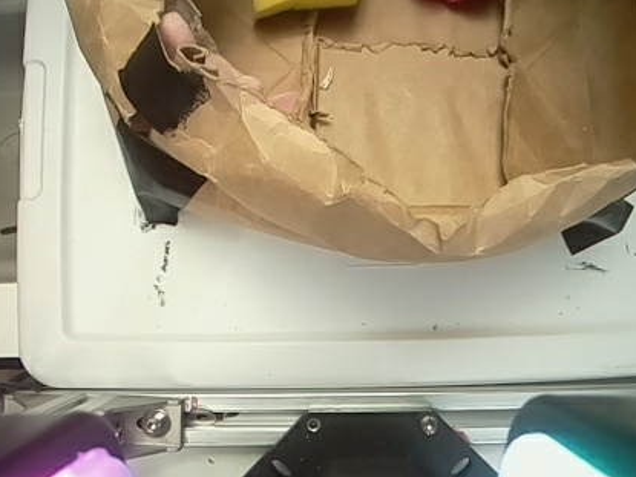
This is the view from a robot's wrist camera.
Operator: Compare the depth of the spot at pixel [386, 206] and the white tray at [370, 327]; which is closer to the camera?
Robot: The spot at pixel [386, 206]
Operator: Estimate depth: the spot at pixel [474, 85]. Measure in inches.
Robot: Approx. 11.3 in
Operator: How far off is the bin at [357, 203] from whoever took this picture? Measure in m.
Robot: Approx. 0.161 m
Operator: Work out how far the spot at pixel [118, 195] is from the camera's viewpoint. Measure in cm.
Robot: Approx. 28.6 cm
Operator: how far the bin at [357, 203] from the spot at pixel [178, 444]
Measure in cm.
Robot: Approx. 18.4 cm
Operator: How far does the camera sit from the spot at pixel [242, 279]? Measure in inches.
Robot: Approx. 11.1 in
